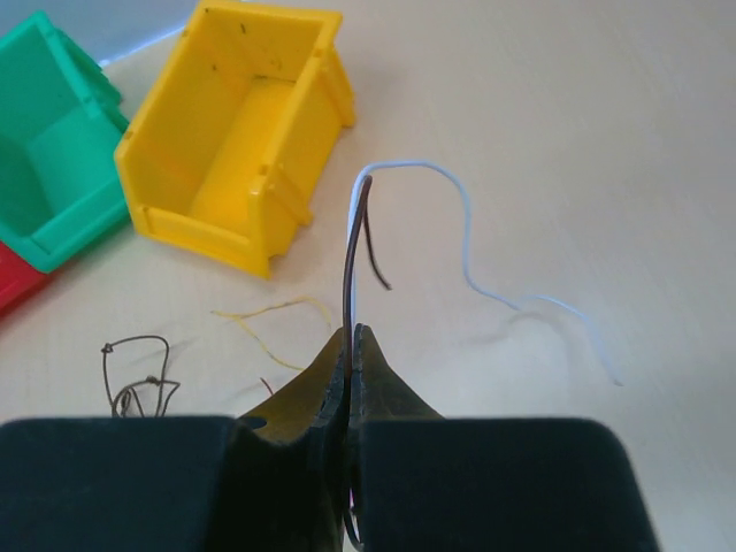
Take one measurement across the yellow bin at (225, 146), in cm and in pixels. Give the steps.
True span ~ 13.1 cm
Edge pixels: (154, 85), (326, 161)
Span in pixels = sqrt((326 - 154)**2 + (161 - 85)**2) = 188 px
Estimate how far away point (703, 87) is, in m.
0.31
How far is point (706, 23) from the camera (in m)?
0.33
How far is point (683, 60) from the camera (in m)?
0.32
